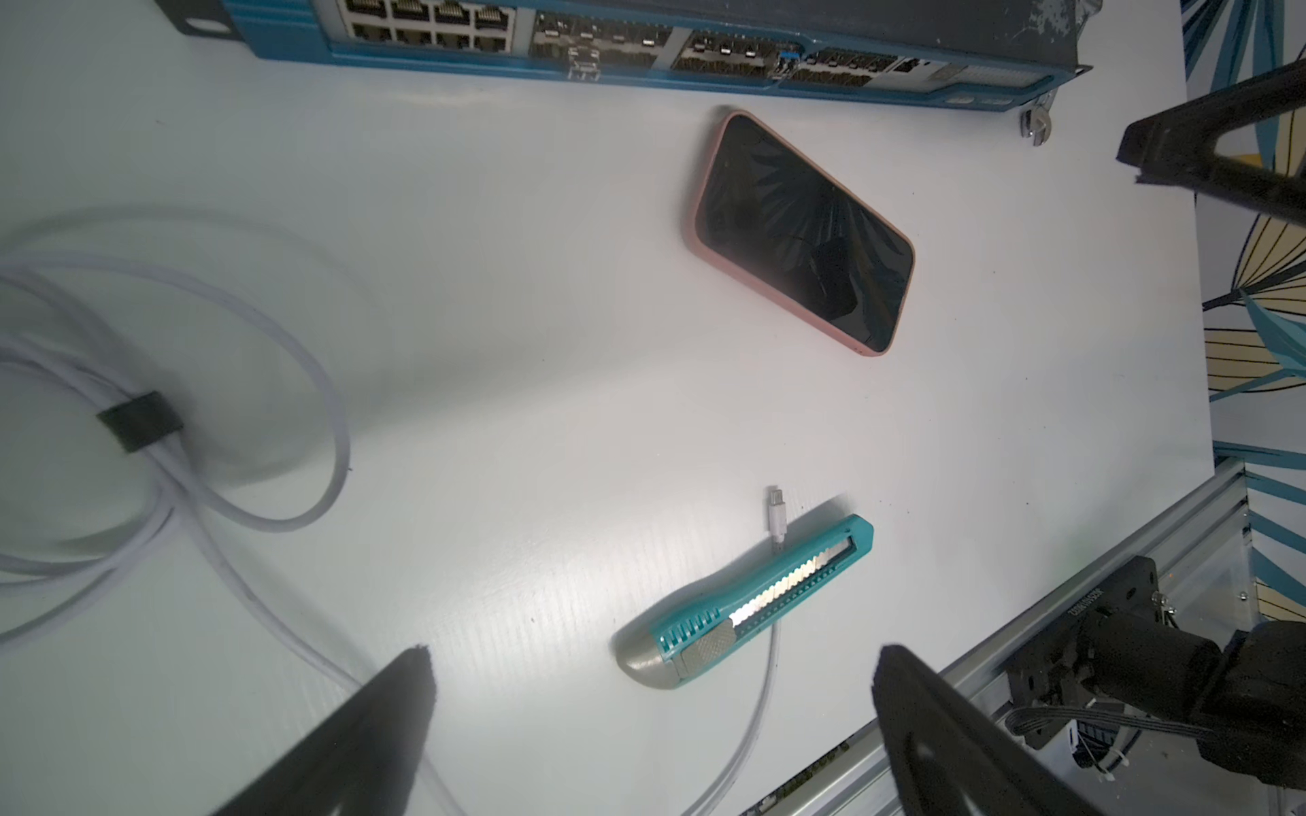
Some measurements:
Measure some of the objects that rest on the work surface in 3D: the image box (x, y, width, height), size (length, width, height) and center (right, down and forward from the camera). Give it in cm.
- teal utility knife: [616, 515, 257, 174]; [15.3, 3.1, 1.6]; [5.5, 9.5, 24.8] cm

